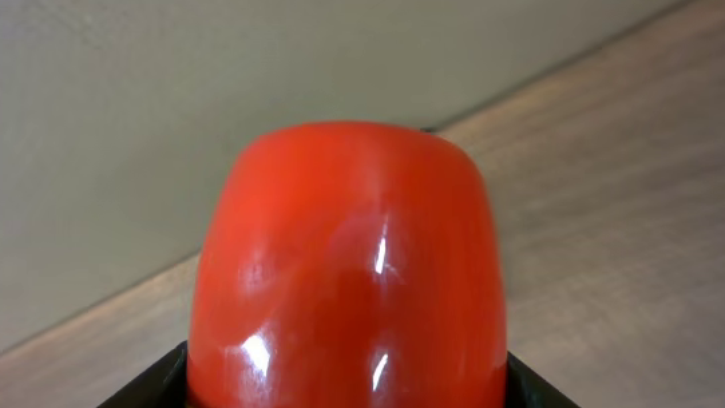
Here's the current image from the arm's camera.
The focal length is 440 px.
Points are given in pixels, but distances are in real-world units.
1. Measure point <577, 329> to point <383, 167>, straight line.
Best guess: 23.2cm.
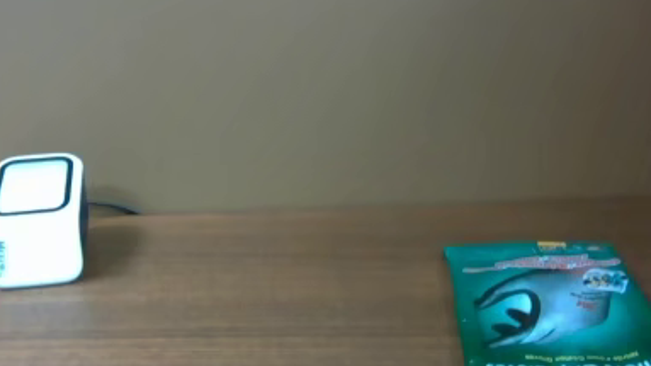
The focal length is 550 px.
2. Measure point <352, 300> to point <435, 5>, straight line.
Best guess: 31.5cm.
